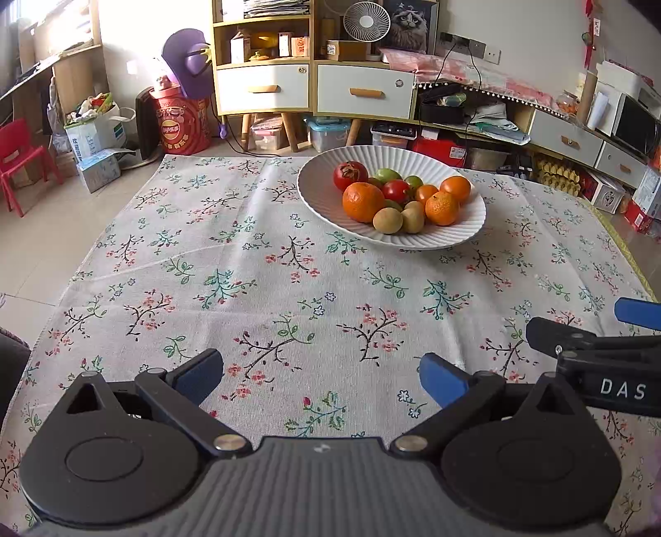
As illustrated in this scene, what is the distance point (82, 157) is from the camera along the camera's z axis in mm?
1089

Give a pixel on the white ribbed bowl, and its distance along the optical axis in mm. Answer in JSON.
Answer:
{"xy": [318, 193], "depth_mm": 316}

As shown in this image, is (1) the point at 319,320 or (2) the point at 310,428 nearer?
(2) the point at 310,428

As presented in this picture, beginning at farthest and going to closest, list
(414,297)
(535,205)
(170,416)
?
(535,205), (414,297), (170,416)

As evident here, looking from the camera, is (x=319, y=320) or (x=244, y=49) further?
(x=244, y=49)

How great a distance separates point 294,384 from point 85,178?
4.599 feet

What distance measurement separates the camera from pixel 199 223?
1.073ft

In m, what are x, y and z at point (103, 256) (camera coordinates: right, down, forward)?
(-0.254, -0.031, 0.296)

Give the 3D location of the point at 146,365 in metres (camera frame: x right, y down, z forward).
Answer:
(-0.140, 0.066, 0.212)

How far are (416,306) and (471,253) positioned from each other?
0.339ft

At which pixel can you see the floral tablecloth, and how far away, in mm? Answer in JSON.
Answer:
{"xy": [289, 280], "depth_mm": 276}

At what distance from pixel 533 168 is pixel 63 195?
7.450 ft

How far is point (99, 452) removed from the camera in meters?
0.046

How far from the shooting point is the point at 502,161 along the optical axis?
1.138 meters

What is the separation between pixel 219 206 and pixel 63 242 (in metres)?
0.968

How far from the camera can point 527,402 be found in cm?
6.7

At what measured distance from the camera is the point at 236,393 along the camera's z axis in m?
0.203

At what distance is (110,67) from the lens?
1.052 meters

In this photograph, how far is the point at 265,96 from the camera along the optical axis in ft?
3.332
